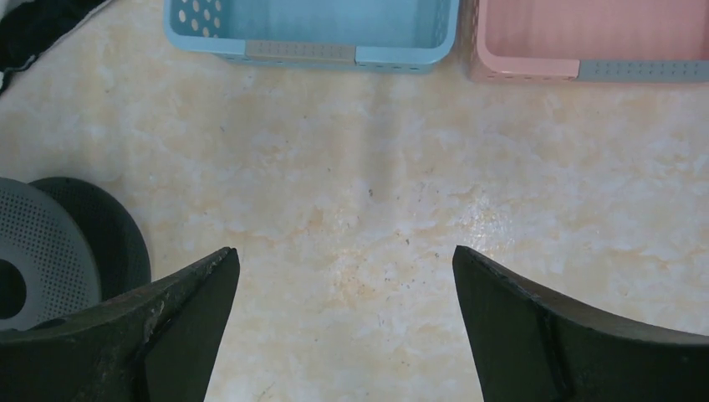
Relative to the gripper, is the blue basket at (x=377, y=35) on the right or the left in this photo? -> Right
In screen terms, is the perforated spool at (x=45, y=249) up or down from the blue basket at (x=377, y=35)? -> Down
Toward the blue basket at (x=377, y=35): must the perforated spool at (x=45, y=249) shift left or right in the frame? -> Right
